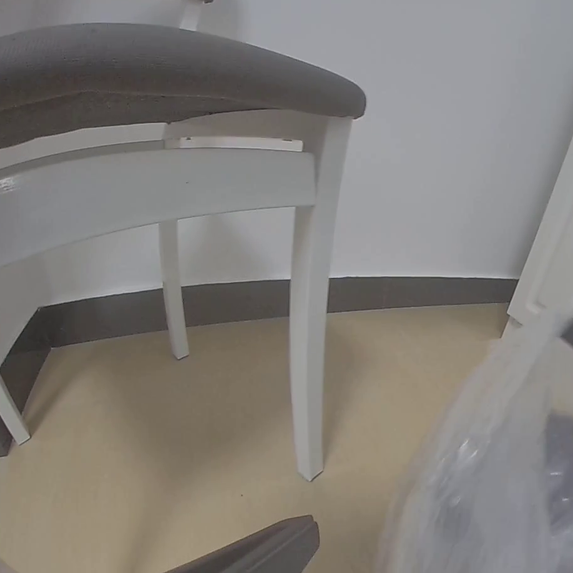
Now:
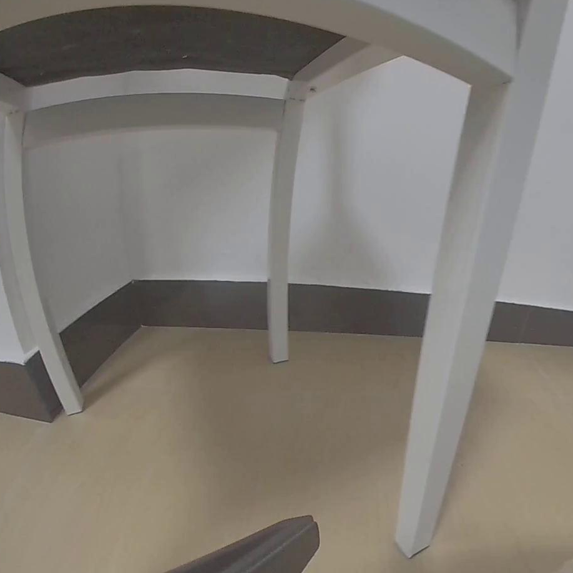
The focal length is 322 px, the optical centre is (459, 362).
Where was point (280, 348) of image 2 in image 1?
[181, 345]
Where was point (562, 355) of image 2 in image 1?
[419, 315]
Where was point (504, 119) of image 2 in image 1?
[313, 228]
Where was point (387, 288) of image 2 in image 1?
[263, 277]
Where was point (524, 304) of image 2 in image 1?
[384, 276]
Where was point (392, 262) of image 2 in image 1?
[264, 255]
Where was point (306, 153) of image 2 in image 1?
hidden
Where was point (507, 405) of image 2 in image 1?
[371, 364]
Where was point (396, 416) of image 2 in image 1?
[285, 386]
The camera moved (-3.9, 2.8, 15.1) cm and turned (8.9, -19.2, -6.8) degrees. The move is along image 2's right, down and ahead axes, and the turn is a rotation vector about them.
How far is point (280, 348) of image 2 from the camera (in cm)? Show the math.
Same point in image 1: (181, 345)
Lens distortion: too large to triangulate
Depth ≈ 46.5 cm
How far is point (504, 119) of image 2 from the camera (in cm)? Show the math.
Same point in image 1: (313, 228)
Lens distortion: too large to triangulate
Depth ≈ 11.6 cm
